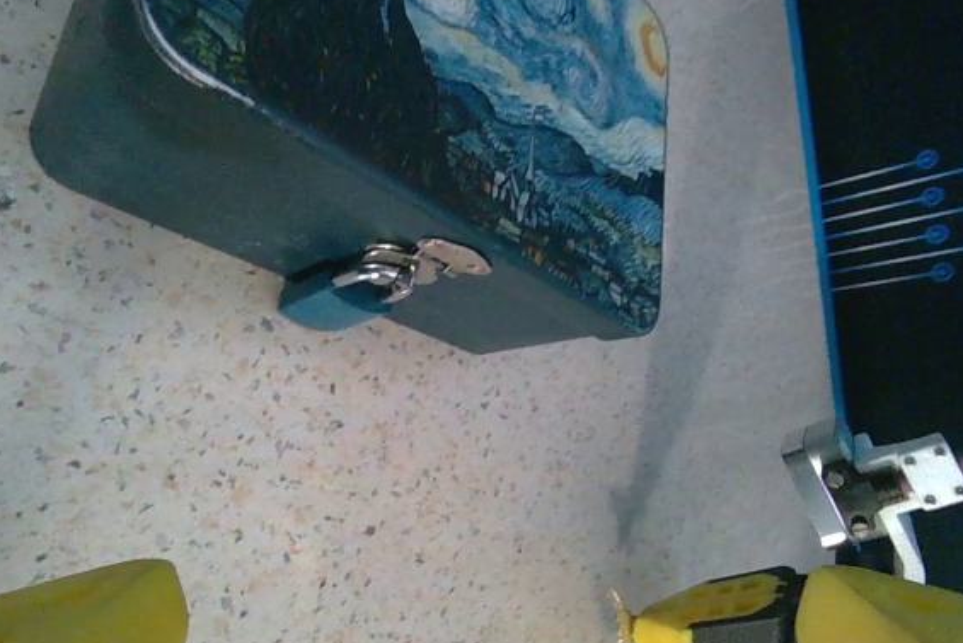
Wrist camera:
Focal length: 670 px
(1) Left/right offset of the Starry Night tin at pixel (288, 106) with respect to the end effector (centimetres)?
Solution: left 3.9 centimetres
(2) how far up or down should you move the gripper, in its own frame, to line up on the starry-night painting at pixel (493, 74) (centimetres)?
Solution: up 5.9 centimetres
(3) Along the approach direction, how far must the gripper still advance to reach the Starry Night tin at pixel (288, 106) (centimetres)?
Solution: 6.4 centimetres
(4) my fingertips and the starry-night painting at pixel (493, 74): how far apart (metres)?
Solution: 0.132 metres
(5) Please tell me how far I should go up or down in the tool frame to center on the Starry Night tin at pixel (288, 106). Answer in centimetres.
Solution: up 5.8 centimetres
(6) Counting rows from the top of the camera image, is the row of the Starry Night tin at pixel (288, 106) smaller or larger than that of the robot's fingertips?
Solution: smaller
